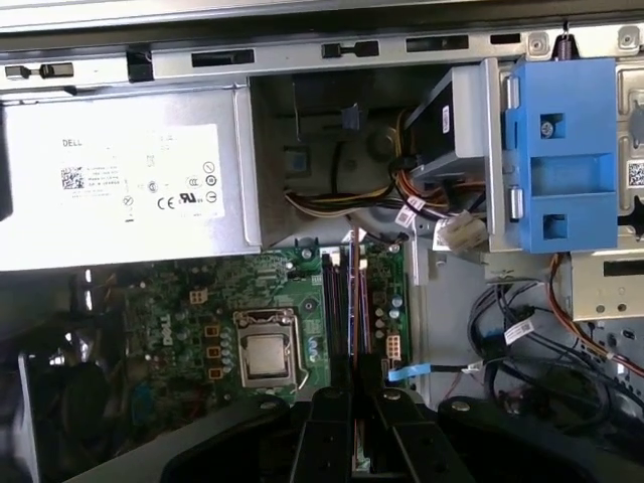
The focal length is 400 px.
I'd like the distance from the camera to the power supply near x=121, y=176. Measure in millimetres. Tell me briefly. The power supply near x=121, y=176 lies at roughly 183 millimetres from the camera.
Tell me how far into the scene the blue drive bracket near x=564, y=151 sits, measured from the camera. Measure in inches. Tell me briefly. The blue drive bracket near x=564, y=151 sits 6.7 inches from the camera.
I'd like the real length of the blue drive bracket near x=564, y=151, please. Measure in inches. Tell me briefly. Measured along its longest side, the blue drive bracket near x=564, y=151 is about 3.2 inches.
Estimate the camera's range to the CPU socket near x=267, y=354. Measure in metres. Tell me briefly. The distance between the lens and the CPU socket near x=267, y=354 is 0.331 metres.
